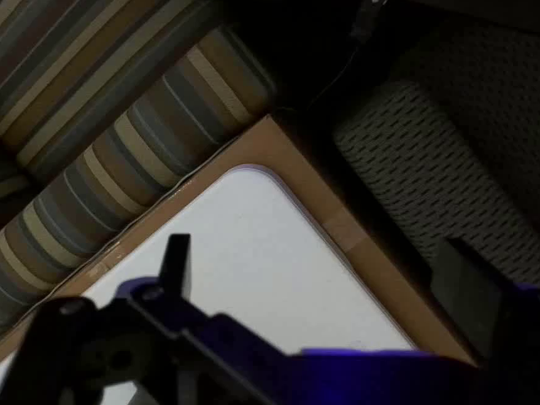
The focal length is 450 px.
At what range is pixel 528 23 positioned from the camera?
426 mm

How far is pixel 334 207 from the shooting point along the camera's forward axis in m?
0.564

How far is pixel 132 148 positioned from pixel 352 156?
0.971 ft

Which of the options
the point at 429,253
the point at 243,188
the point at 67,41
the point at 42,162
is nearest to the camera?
the point at 243,188

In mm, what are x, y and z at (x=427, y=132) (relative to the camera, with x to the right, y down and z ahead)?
(191, -86, 568)

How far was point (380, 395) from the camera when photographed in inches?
3.41

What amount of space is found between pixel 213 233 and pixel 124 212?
0.159m

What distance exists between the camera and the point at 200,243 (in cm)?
56.8

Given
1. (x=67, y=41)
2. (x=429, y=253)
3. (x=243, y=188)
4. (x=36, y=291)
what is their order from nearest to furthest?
1. (x=243, y=188)
2. (x=429, y=253)
3. (x=36, y=291)
4. (x=67, y=41)

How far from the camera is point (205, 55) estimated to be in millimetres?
559

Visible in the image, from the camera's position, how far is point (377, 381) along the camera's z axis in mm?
90

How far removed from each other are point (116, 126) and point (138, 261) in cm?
18.9

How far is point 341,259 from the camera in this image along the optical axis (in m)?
0.552

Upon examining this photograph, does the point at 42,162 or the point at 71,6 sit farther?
the point at 42,162

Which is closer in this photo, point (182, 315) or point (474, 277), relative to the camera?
point (182, 315)

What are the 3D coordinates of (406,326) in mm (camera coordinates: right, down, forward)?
(171, 157, 585)

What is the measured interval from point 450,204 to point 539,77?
10.29 inches

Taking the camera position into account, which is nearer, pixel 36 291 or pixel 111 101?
pixel 36 291

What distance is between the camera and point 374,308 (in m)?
0.557

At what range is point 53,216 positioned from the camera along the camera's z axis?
645 millimetres

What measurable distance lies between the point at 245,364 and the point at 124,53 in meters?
0.741

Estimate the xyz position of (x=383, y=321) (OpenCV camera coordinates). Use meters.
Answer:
(0.137, 0.144, 0.559)

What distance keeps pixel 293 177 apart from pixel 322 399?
495 mm
